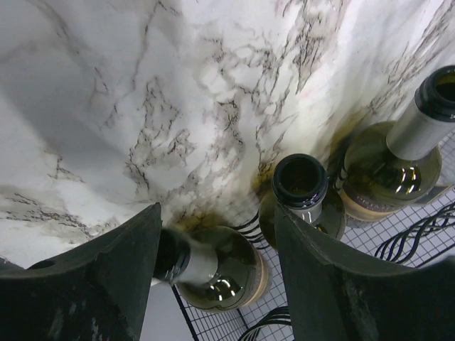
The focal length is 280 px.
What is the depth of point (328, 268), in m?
0.063
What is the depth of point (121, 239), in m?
0.094
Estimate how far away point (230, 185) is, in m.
0.248
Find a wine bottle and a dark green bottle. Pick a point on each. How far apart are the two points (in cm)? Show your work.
Wine bottle: at (392, 159), depth ~ 21.2 cm
Dark green bottle: at (218, 271), depth ~ 21.0 cm
Difference across the image ~ 15.8 cm
Depth difference = 21.2 - 21.0 = 0.2 cm
Distance = sqrt(difference across the image**2 + depth difference**2) = sqrt(15.8**2 + 0.2**2) = 15.8 cm
